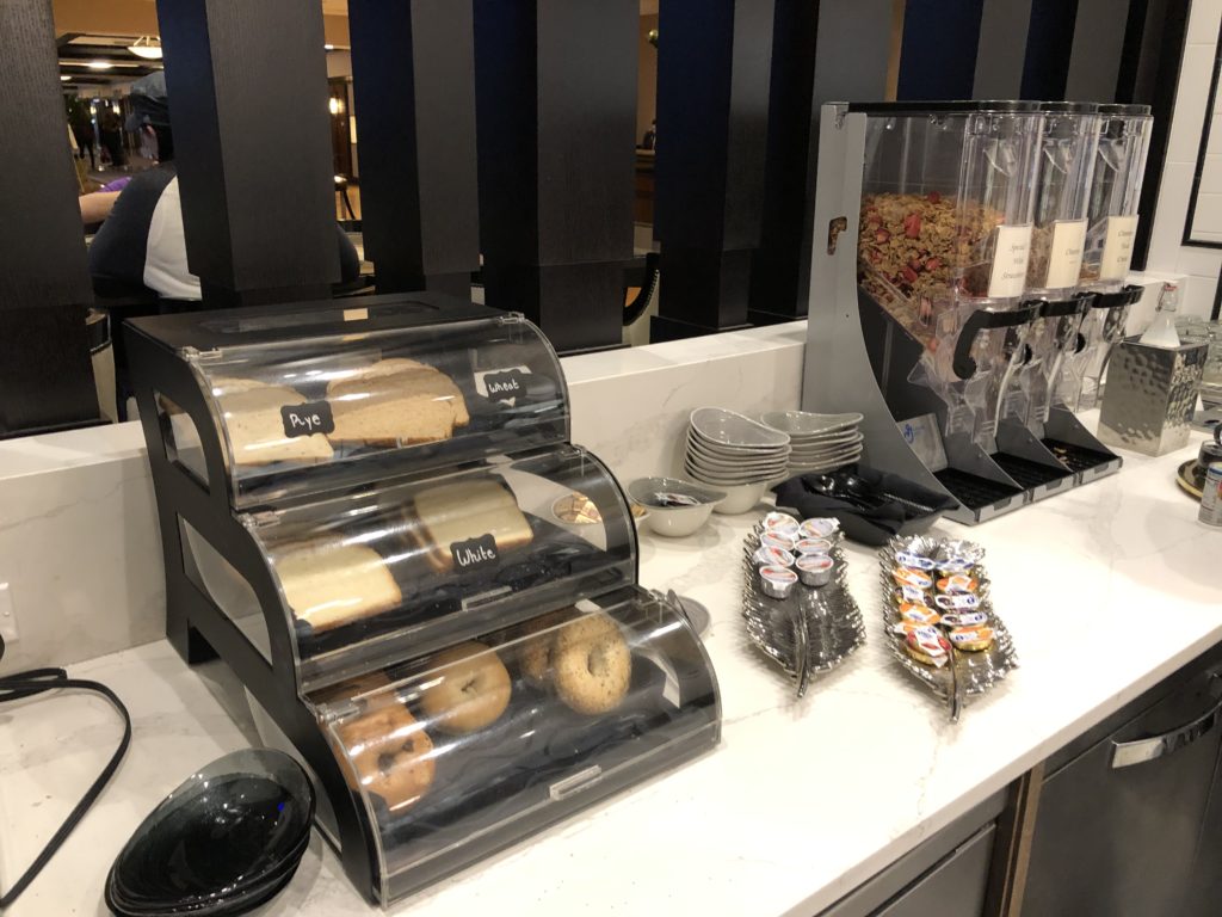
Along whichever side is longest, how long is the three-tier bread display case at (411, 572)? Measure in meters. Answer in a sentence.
The length of the three-tier bread display case at (411, 572) is about 0.56 m.
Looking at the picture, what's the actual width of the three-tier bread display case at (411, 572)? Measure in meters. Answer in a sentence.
The three-tier bread display case at (411, 572) is roughly 0.37 m across.
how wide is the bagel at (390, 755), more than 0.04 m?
Yes.
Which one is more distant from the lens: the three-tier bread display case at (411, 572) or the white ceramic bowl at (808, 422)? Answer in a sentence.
Of the three-tier bread display case at (411, 572) and the white ceramic bowl at (808, 422), the one sitting further away is the white ceramic bowl.
